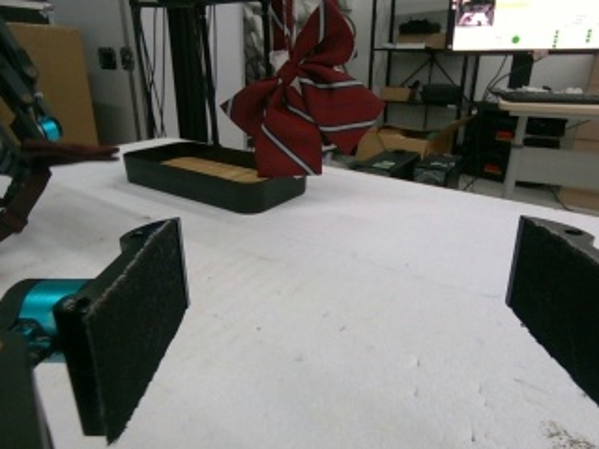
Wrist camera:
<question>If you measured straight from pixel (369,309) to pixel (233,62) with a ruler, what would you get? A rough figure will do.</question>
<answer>244 cm</answer>
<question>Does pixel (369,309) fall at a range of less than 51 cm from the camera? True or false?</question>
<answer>True</answer>
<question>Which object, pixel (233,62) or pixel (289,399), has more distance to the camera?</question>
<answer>Pixel (233,62)</answer>
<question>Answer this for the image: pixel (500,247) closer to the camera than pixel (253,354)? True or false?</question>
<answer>False</answer>
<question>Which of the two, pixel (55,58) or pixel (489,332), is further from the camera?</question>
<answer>Pixel (55,58)</answer>
